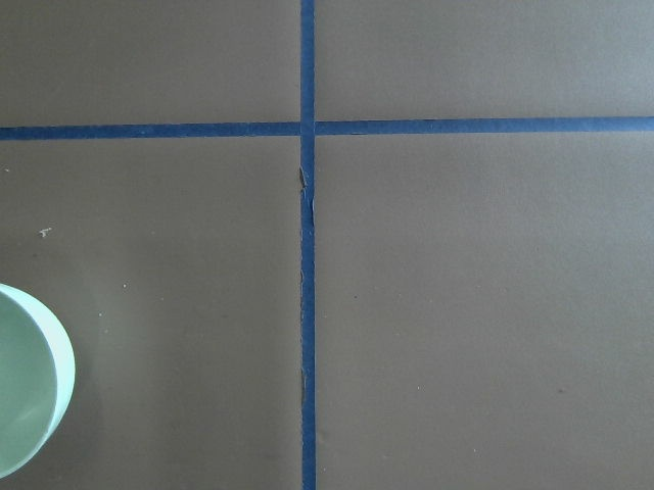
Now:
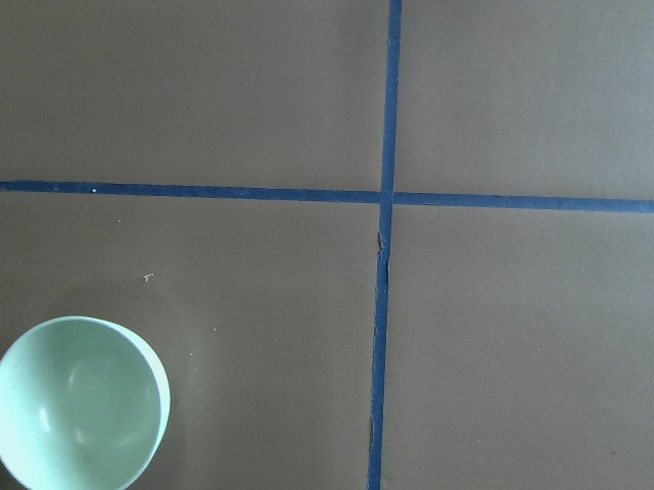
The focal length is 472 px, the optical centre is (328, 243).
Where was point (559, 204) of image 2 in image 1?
[497, 126]
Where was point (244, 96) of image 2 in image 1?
[140, 18]
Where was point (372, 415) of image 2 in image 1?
[303, 368]
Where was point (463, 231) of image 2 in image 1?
[393, 161]
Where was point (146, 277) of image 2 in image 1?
[43, 232]
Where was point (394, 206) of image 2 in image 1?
[317, 138]
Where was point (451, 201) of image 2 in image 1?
[378, 129]
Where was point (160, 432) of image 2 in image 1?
[62, 400]
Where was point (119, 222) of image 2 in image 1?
[7, 171]
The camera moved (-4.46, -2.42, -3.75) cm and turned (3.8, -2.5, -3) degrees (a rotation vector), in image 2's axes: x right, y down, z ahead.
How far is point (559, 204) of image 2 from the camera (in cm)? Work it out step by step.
Same point in image 1: (497, 126)
Lens distortion: small
Corrected for the turn = (497, 126) rotated by (-3.8, 2.5, 3) degrees = (523, 167)
Parallax in y = 167 - 204 = -37 px
Pixels from centre = 167 - 243 = -76 px
Depth = (focal length * move down - pixels from centre * move ahead) / parallax = (472 * (-2.42) - (-76) * (-3.75)) / (-37) = (-1142.24 - 285) / (-37) = -1427.24 / (-37) = 38.6 cm
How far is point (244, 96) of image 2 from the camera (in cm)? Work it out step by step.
Same point in image 1: (140, 18)
Lens distortion: small
Corrected for the turn = (140, 18) rotated by (-3.8, 2.5, 3) degrees = (179, 50)
Parallax in x = 179 - 244 = -65 px
Pixels from centre = 179 - 328 = -149 px
Depth = (focal length * move right - pixels from centre * move ahead) / parallax = (472 * (-4.46) - (-149) * (-3.75)) / (-65) = (-2105.12 - 558.75) / (-65) = -2663.87 / (-65) = 41.0 cm
